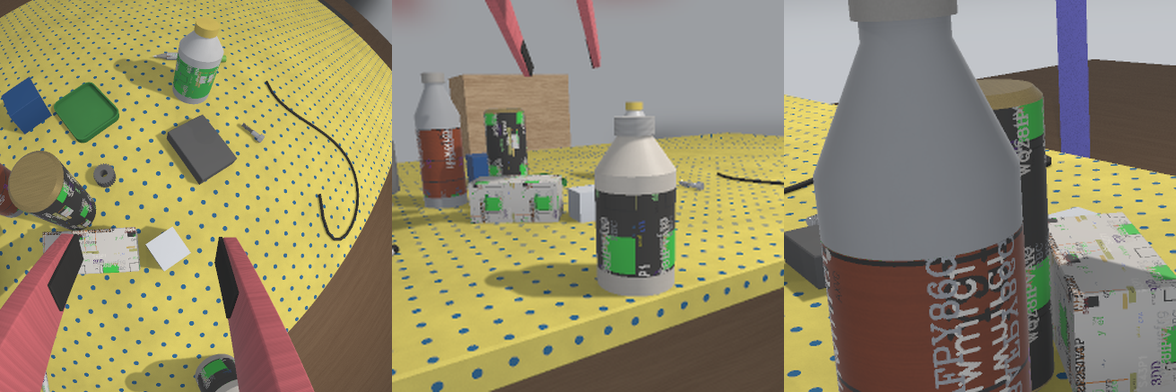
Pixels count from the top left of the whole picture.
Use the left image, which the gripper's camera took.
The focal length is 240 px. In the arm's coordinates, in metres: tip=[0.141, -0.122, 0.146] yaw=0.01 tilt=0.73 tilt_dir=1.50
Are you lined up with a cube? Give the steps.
Cube: pixel (168, 249)
Going straight down, the gripper lands at: (147, 253)
Gap right in the picture ≈ 0.023 m
Gap up in the picture ≈ 0.005 m
Picture right, in the arm's axes = (cos(yaw), sin(yaw)) = (cos(0.01), sin(0.01)) = (1.000, 0.010)
Picture up, in the arm's axes = (-sin(yaw), cos(yaw)) = (-0.010, 1.000)
Move = gap right × picture right + gap up × picture up = 0.023 × (1.000, 0.010) + 0.005 × (-0.010, 1.000) = (0.023, 0.005) m
Target = tip + move = (0.141, -0.122) + (0.023, 0.005) = (0.164, -0.117) m
Length of the move = √(0.023² + 0.005²) = 0.024 m
Lined up (within 0.02 m)? 0.024 ≥ 0.02, so no
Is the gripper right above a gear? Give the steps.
Gear: pixel (103, 171)
Going straight down, the gripper lands at: (147, 253)
Gap right in the picture ≈ -0.061 m
Gap up in the picture ≈ 0.102 m
Picture right, in the arm's axes = (cos(yaw), sin(yaw)) = (cos(0.01), sin(0.01)) = (1.000, 0.010)
Picture up, in the arm's axes = (-sin(yaw), cos(yaw)) = (-0.010, 1.000)
Move = gap right × picture right + gap up × picture up = -0.061 × (1.000, 0.010) + 0.102 × (-0.010, 1.000) = (-0.062, 0.101) m
Target = tip + move = (0.141, -0.122) + (-0.062, 0.101) = (0.079, -0.021) m
Length of the move = √((-0.062)² + 0.101²) = 0.119 m
Lined up (within 0.02 m)? 0.119 ≥ 0.02, so no
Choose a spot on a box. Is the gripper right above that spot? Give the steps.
Box: pixel (104, 249)
Going straight down, the gripper lands at: (147, 253)
Gap right in the picture ≈ -0.045 m
Gap up in the picture ≈ 0.001 m
Picture right, in the arm's axes = (cos(yaw), sin(yaw)) = (cos(0.01), sin(0.01)) = (1.000, 0.010)
Picture up, in the arm's axes = (-sin(yaw), cos(yaw)) = (-0.010, 1.000)
Move = gap right × picture right + gap up × picture up = -0.045 × (1.000, 0.010) + 0.001 × (-0.010, 1.000) = (-0.045, 0.001) m
Target = tip + move = (0.141, -0.122) + (-0.045, 0.001) = (0.096, -0.121) m
Length of the move = √((-0.045)² + 0.001²) = 0.045 m
Lined up (within 0.02 m)? 0.045 ≥ 0.02, so no
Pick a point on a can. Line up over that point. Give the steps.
Can: pixel (50, 192)
Going straight down, the gripper lands at: (147, 253)
Gap right in the picture ≈ -0.075 m
Gap up in the picture ≈ 0.040 m
Picture right, in the arm's axes = (cos(yaw), sin(yaw)) = (cos(0.01), sin(0.01)) = (1.000, 0.010)
Picture up, in the arm's axes = (-sin(yaw), cos(yaw)) = (-0.010, 1.000)
Move = gap right × picture right + gap up × picture up = -0.075 × (1.000, 0.010) + 0.040 × (-0.010, 1.000) = (-0.075, 0.039) m
Target = tip + move = (0.141, -0.122) + (-0.075, 0.039) = (0.066, -0.083) m
Length of the move = √((-0.075)² + 0.039²) = 0.085 m
Lined up to begin with (within 0.02 m)? 0.085 ≥ 0.02, so no
